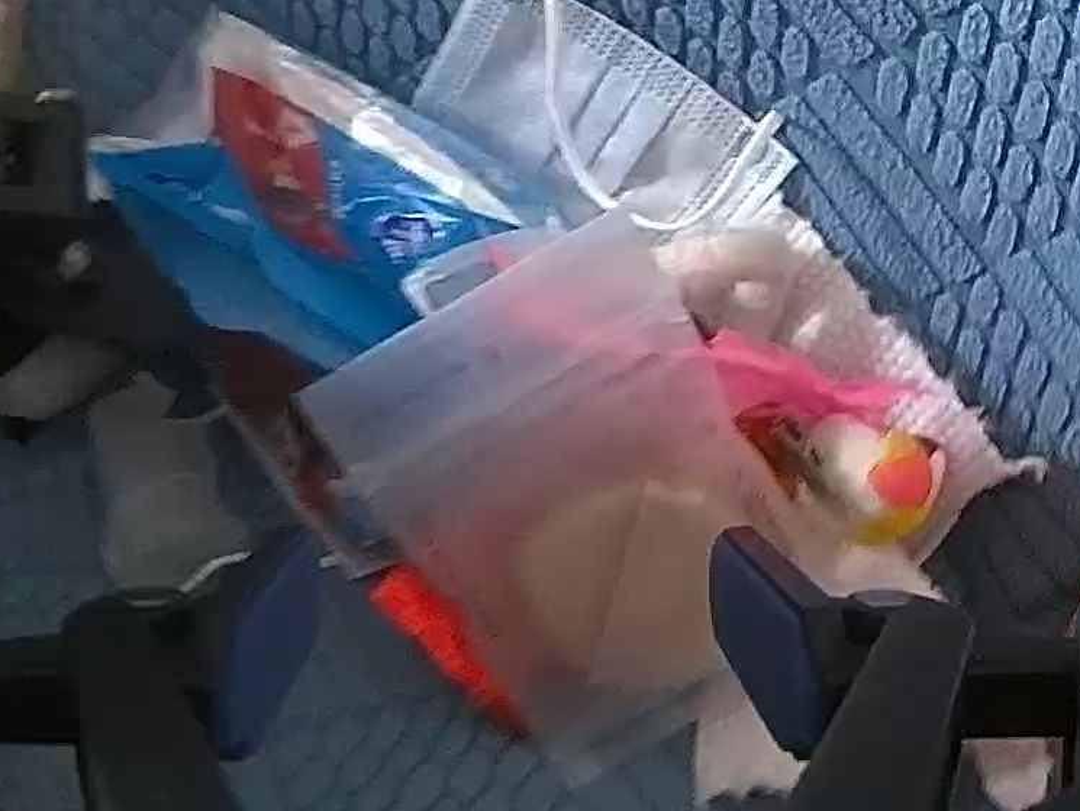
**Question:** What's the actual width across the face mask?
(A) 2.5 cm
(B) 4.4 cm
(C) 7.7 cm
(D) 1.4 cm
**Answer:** B

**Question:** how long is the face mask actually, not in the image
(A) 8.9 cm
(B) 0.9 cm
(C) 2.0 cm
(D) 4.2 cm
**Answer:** A

